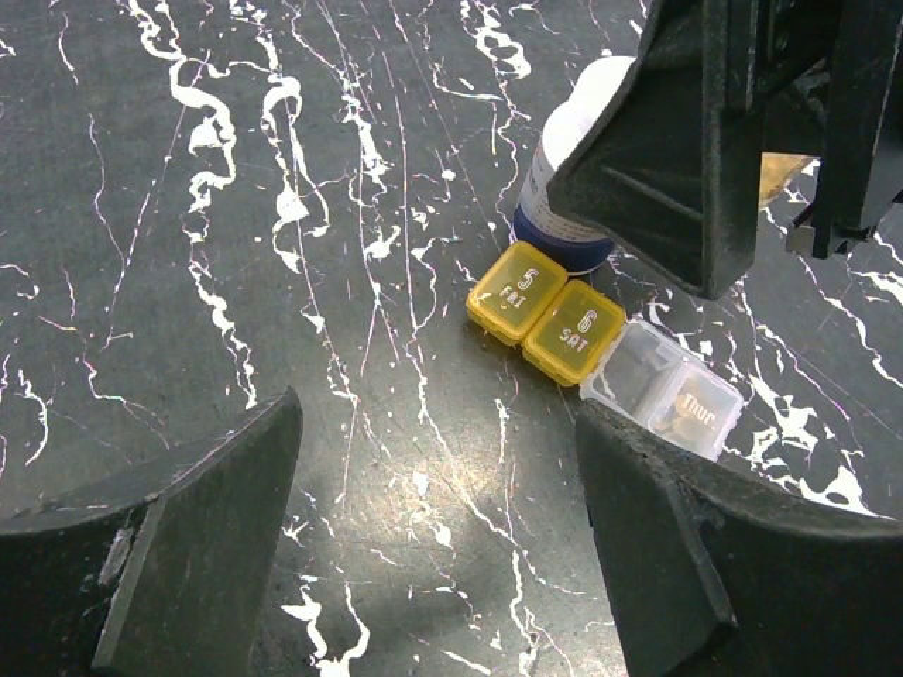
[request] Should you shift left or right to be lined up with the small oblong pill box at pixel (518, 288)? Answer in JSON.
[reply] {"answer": "right"}
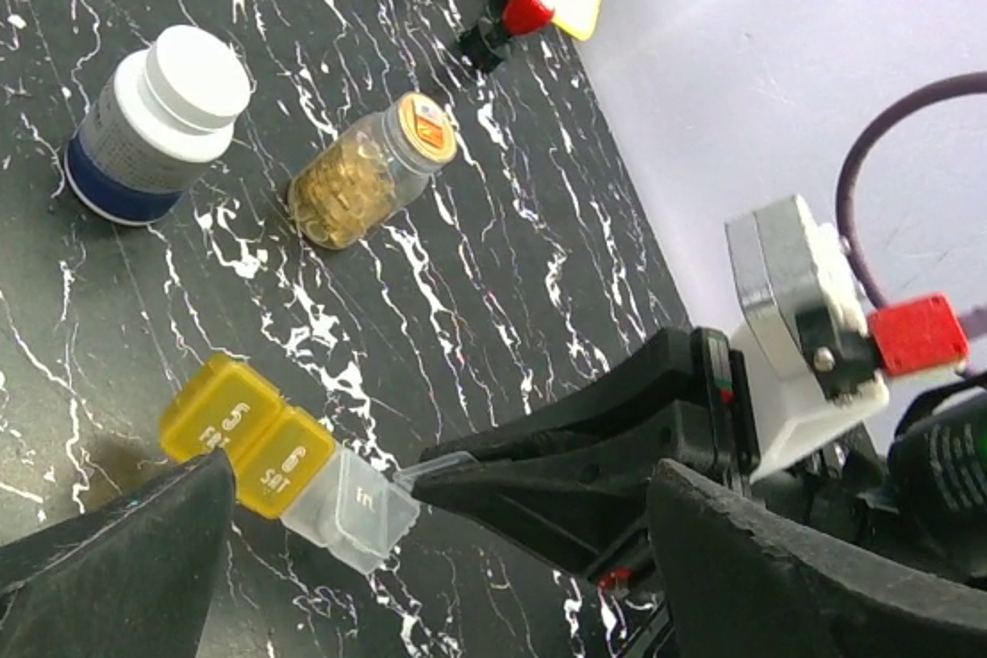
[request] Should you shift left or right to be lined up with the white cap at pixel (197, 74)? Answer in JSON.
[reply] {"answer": "left"}
